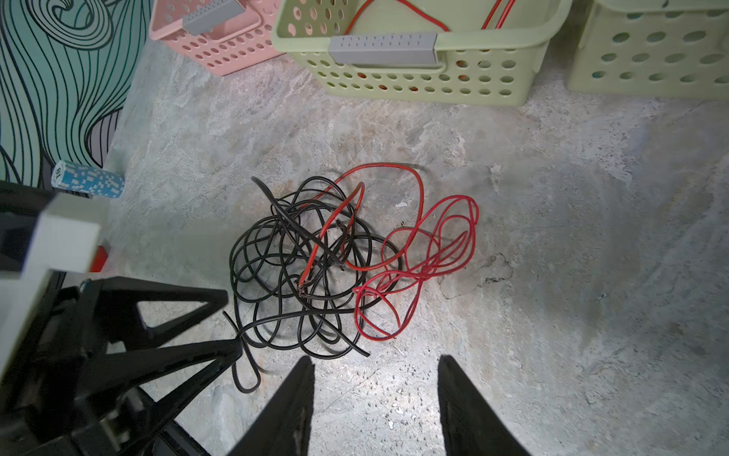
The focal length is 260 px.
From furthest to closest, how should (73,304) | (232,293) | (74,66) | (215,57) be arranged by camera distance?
(74,66) > (215,57) > (232,293) > (73,304)

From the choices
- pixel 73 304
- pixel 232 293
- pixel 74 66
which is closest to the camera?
pixel 73 304

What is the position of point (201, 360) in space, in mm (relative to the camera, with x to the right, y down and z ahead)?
(-112, 82, 166)

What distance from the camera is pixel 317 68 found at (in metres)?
0.235

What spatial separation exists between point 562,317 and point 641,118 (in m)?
0.140

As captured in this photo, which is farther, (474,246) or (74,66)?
(74,66)

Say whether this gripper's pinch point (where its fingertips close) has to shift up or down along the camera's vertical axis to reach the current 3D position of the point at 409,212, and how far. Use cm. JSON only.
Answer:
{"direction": "up", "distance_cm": 6.1}

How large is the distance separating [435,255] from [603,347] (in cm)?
11.9

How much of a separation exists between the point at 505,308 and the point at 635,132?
145 millimetres

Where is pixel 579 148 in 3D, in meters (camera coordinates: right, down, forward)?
(0.150, -0.052, 0.188)

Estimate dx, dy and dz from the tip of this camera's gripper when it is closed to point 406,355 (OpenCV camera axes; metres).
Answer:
(0.027, 0.050, 0.116)

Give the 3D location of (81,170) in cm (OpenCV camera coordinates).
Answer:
(-44.0, -7.6, 38.3)

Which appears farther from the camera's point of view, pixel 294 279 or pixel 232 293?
pixel 232 293

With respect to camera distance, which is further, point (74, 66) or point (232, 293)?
point (74, 66)

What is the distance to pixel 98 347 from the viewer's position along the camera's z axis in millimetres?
156

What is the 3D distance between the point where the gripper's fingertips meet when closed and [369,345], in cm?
13.8

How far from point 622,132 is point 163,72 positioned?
2.060 ft

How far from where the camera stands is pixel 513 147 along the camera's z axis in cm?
20.5

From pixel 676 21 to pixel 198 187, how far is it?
45.4 centimetres

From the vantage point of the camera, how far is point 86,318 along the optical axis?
0.156 meters

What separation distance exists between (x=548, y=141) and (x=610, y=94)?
4.9 cm

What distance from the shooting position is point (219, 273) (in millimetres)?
309

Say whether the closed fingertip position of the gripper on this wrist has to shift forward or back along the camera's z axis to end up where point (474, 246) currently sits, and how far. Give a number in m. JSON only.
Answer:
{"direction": "forward", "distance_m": 0.109}

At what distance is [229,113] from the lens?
1.158ft

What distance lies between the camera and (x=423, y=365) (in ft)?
0.669

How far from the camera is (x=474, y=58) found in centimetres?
16.6

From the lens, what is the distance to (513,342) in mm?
184
